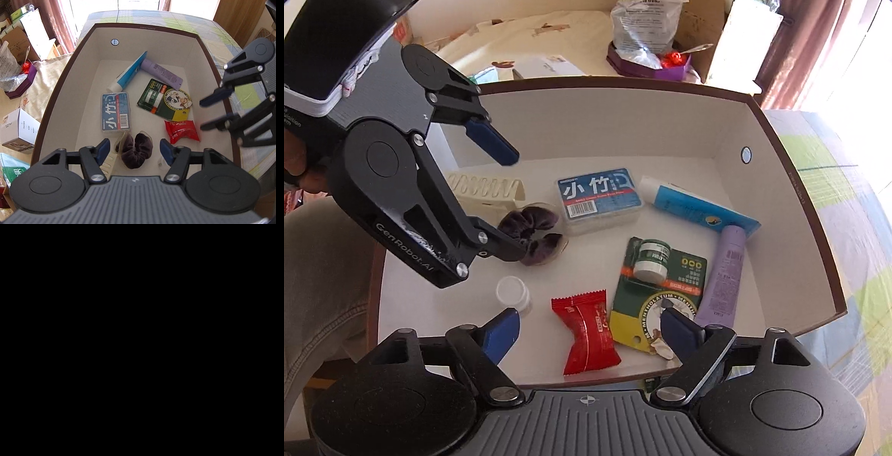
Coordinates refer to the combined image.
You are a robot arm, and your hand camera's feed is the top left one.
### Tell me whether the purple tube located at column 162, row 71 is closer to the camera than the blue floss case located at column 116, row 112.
no

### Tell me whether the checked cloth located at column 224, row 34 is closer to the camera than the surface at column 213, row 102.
no

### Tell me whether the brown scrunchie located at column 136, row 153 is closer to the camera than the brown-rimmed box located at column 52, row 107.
no

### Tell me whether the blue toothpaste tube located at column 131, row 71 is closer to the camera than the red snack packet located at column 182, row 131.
no

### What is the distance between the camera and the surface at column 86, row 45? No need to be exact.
The depth of the surface at column 86, row 45 is 9 inches.

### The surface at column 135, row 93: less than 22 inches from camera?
yes

